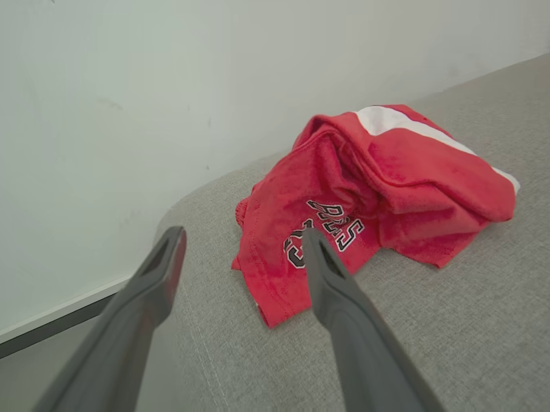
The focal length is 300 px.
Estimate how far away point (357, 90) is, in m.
0.69
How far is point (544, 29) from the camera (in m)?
0.84
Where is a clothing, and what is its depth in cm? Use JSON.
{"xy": [376, 180], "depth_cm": 16.7}
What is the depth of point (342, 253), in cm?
19.8
